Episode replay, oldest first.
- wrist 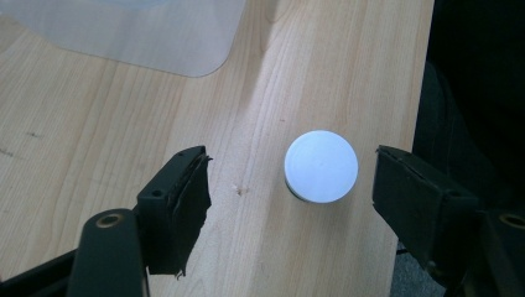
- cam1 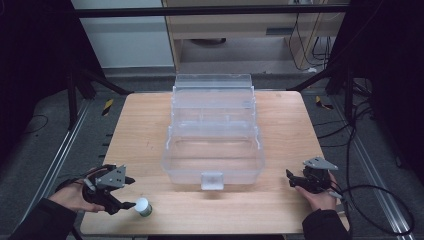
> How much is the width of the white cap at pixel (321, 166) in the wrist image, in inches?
1.6
